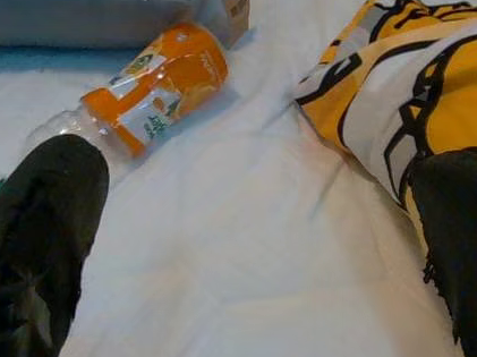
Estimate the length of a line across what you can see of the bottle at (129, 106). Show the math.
Physical span ≈ 5.0 cm
Endpoints: (110, 81), (154, 138)
Span in pixels = √((154 − 110)² + (138 − 81)²) = 72 px
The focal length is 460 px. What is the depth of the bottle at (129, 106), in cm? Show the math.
Depth = focal length × physical span / span in pixels = 460 × 5.0 / 72 = 31.9 cm
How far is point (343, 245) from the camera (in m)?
0.250
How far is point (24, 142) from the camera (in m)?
0.334
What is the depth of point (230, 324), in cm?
22.6
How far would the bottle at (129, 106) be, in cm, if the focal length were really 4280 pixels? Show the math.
Depth = focal length × physical span / span in pixels = 4280 × 5.0 / 72 = 297.2 cm
